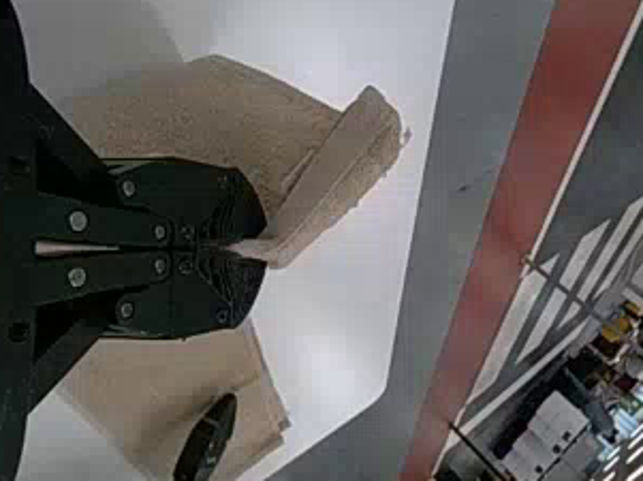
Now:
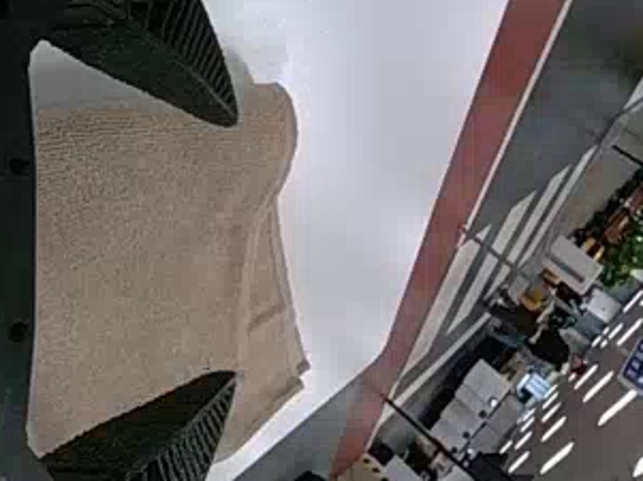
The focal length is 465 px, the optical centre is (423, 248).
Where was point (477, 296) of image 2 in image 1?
[548, 326]
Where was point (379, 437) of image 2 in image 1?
[446, 463]
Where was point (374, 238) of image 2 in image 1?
[339, 295]
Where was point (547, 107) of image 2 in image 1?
[618, 135]
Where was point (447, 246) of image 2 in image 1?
[509, 276]
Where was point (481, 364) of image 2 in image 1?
[556, 396]
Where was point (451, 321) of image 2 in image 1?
[521, 350]
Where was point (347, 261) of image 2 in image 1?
[312, 316]
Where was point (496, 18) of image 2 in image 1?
[429, 105]
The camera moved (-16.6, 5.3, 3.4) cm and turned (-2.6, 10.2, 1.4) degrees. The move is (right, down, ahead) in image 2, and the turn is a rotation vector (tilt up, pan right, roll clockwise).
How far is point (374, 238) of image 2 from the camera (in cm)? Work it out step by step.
Same point in image 1: (339, 295)
Lens distortion: small
With the camera's turn undone = (339, 295) rotated by (2.6, -10.2, -1.4) degrees = (251, 279)
Parallax in x = 251 − 374 = -123 px
Pixels from centre = 251 − 423 = -172 px
Depth = (focal length × move right − pixels from centre × move ahead) ÷ parallax = (465 × (-16.6) − (-172) × 3.4) ÷ (-123) = (-7719 − (-584.8)) ÷ (-123) = -7134.2 ÷ (-123) = 58.0 cm
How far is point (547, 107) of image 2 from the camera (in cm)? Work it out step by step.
Same point in image 1: (618, 135)
Lens distortion: small
With the camera's turn undone = (618, 135) rotated by (2.6, -10.2, -1.4) degrees = (525, 116)
Parallax in x = 525 − 547 = -22 px
Pixels from centre = 525 − 423 = 102 px
Depth = (focal length × move right − pixels from centre × move ahead) ÷ parallax = (465 × (-16.6) − 102 × 3.4) ÷ (-22) = (-7719 − 346.8) ÷ (-22) = -8065.8 ÷ (-22) = 366.6 cm
